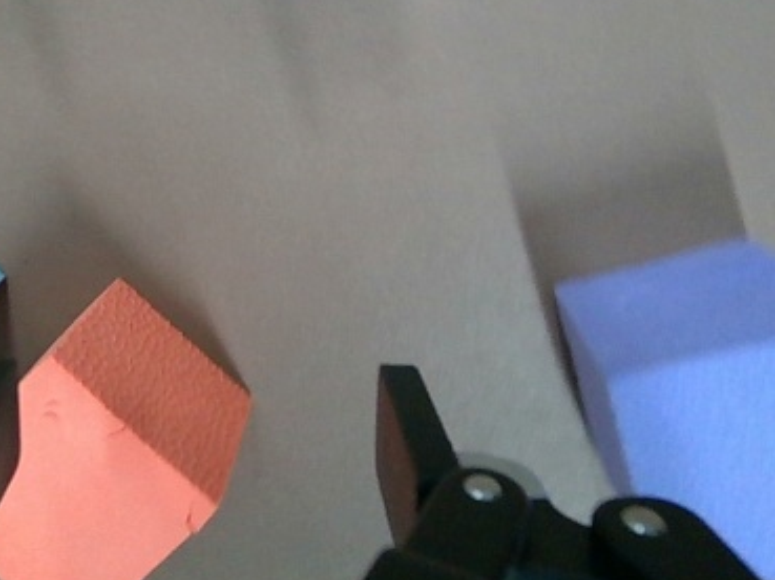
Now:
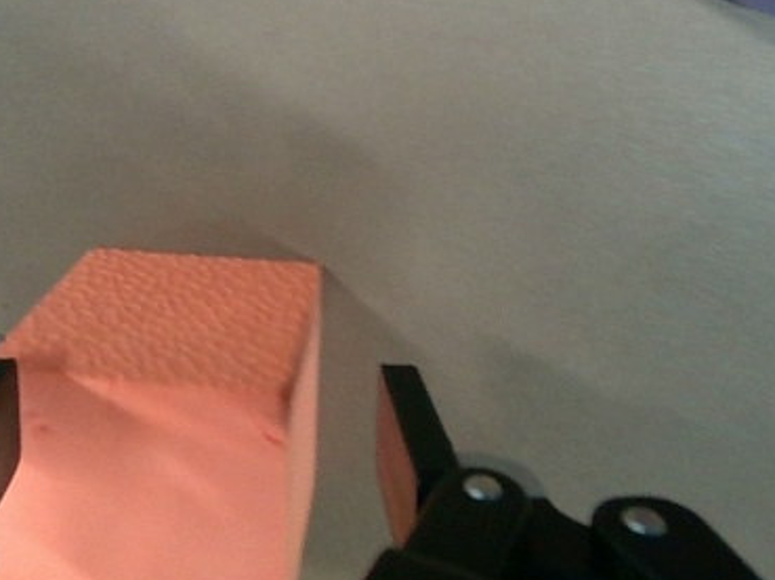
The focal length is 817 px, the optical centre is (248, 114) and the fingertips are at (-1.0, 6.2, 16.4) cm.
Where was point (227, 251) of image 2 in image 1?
[202, 343]
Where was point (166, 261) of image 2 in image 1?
[163, 327]
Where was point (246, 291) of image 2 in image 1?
[208, 393]
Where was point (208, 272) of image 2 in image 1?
[187, 359]
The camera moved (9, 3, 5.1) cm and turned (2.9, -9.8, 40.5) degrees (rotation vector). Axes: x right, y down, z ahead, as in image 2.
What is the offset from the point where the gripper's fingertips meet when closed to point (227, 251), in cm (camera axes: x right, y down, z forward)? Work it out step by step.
Same point in image 1: (202, 343)
Lens distortion: small
With the camera's turn undone = (202, 343) rotated by (-2.9, 9.8, -40.5) degrees = (512, 316)
Disparity in x = 512 − 227 = 285 px
Pixels from centre = 512 − 248 = 264 px
Depth = (focal length × move right − pixels from centre × move ahead) / disparity = (817 × 9 − 264 × 5.1) / 285 = (7353 − 1346.4) / 285 = 6006.6 / 285 = 21.1 cm
Right of the camera = (x − centre x) × depth / focal length = (227 − 248) × 21.1 / 817 = -0.5 cm
Down from the camera = (y − centre y) × depth / focal length = (251 − 114) × 21.1 / 817 = 3.5 cm
Offset = (right, down, depth) − fingertips = (-0.5, 3.5, 21.1) − (-1.0, 6.2, 16.4) = (0.5, -2.7, 4.7) cm
If I closed now, would that point be between the fingertips? no
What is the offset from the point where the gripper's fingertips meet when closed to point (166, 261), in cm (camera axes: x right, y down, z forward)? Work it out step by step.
Same point in image 1: (163, 327)
Lens distortion: small
With the camera's turn undone = (163, 327) rotated by (-2.9, 9.8, -40.5) degrees = (469, 328)
Disparity in x = 469 − 166 = 303 px
Pixels from centre = 469 − 248 = 221 px
Depth = (focal length × move right − pixels from centre × move ahead) / disparity = (817 × 9 − 221 × 5.1) / 303 = (7353 − 1127.1) / 303 = 6225.9 / 303 = 20.5 cm
Right of the camera = (x − centre x) × depth / focal length = (166 − 248) × 20.5 / 817 = -2.1 cm
Down from the camera = (y − centre y) × depth / focal length = (261 − 114) × 20.5 / 817 = 3.7 cm
Offset = (right, down, depth) − fingertips = (-2.1, 3.7, 20.5) − (-1.0, 6.2, 16.4) = (-1.1, -2.5, 4.1) cm
If I closed now, would that point be between the fingertips? no
